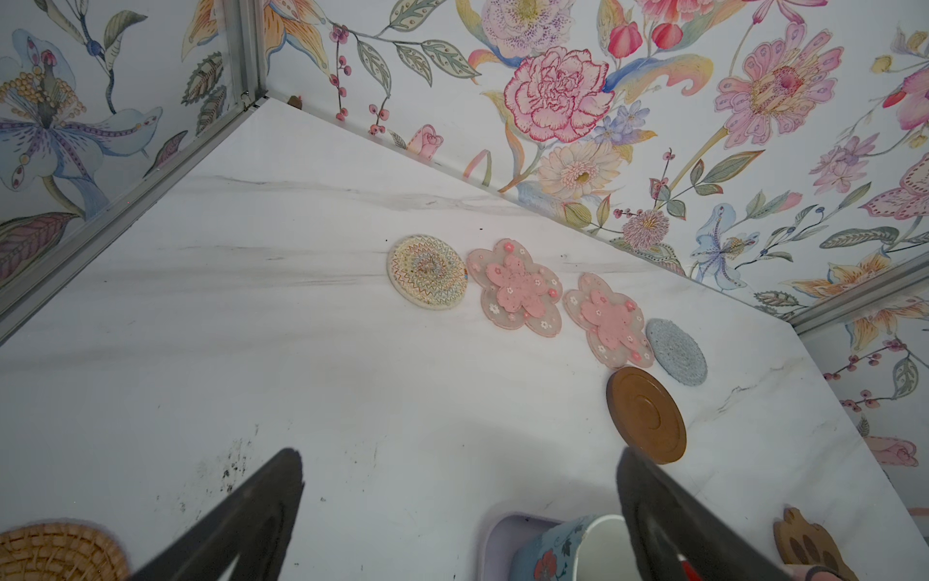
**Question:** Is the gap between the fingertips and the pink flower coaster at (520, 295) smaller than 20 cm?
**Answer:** no

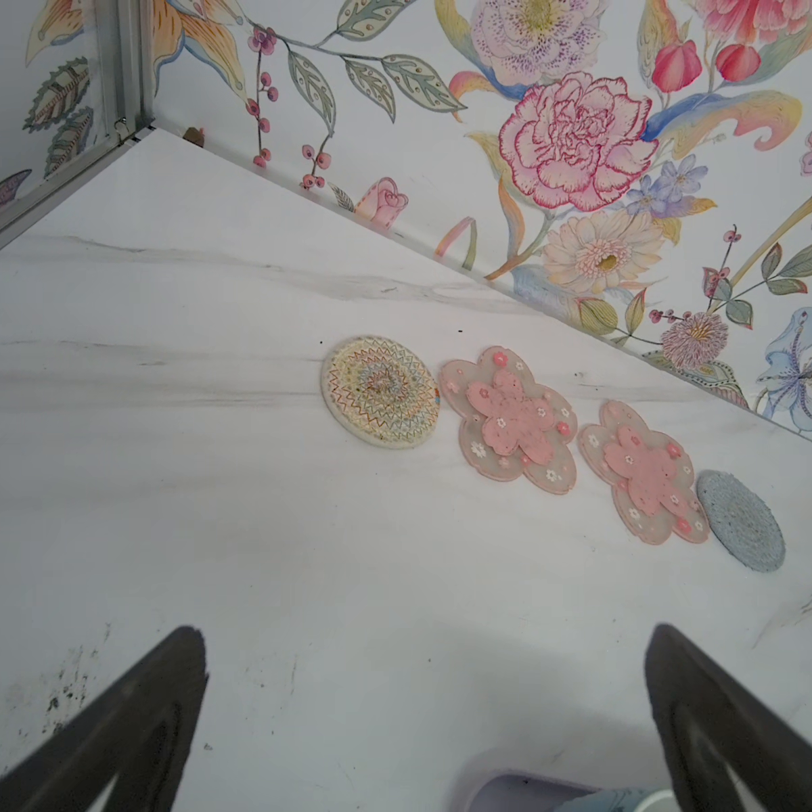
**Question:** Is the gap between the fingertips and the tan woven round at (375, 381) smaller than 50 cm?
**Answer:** yes

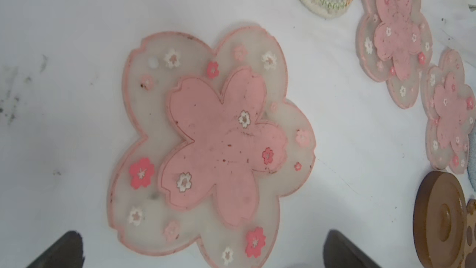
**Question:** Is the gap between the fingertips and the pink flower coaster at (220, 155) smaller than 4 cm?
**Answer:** no

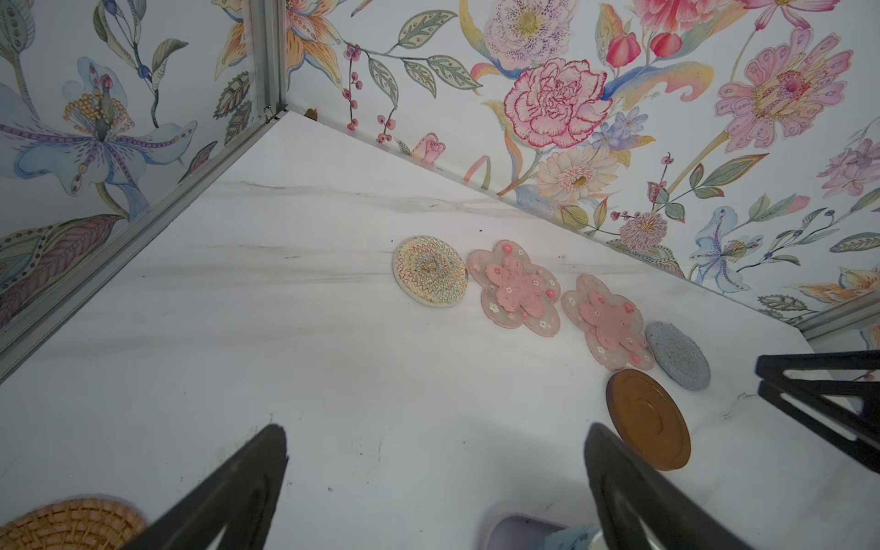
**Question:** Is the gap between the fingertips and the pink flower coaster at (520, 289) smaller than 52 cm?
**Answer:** yes

